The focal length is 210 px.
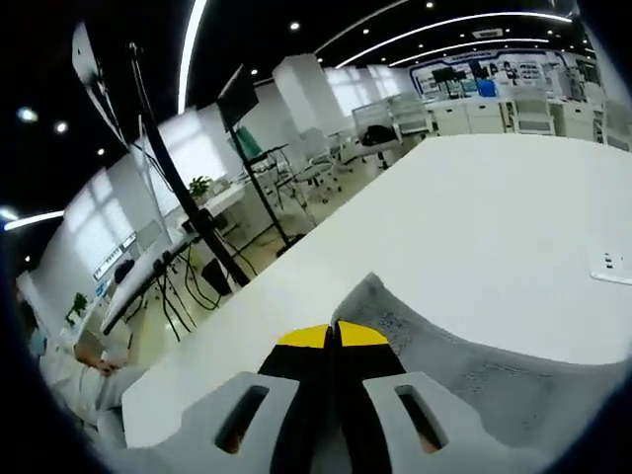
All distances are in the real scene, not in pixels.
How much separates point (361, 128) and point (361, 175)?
2.793ft

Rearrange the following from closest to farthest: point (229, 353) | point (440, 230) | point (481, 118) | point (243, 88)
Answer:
point (229, 353) → point (440, 230) → point (243, 88) → point (481, 118)

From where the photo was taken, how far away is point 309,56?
10.709 ft

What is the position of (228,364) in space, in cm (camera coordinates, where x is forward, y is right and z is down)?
(19.5, -12.0, 16.3)

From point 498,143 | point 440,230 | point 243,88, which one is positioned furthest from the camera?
point 243,88

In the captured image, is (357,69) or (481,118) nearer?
(481,118)

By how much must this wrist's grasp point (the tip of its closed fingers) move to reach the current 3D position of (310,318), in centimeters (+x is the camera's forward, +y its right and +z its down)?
(9.5, -3.0, 4.4)

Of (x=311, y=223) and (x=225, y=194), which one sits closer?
(x=225, y=194)

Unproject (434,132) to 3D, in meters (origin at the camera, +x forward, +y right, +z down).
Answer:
(2.035, 1.248, -1.144)

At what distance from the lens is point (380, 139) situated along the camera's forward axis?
2.085 meters

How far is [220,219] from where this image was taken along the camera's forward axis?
293.6cm

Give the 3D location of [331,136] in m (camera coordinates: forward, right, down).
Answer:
(3.239, 0.066, -1.555)

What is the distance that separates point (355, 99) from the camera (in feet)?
15.045

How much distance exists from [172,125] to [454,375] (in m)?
4.847

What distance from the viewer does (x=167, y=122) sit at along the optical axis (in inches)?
113.56

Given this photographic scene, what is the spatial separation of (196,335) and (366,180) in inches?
110.62

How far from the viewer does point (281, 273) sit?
326 millimetres

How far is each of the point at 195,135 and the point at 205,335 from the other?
14.567 ft

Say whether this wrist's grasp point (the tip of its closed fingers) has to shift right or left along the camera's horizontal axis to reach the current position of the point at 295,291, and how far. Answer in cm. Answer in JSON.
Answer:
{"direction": "left", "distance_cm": 5.4}

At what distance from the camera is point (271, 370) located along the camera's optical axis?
64 millimetres

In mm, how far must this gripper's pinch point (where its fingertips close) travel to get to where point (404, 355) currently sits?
63

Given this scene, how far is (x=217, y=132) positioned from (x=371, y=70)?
4.643m

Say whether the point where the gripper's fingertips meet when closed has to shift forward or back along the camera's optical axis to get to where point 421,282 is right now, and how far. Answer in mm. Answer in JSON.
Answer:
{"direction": "forward", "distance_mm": 75}

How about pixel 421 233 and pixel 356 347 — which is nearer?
pixel 356 347

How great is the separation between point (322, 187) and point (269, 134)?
196.6 centimetres

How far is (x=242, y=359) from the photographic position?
19.7 cm

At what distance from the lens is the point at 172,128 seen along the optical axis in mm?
2979
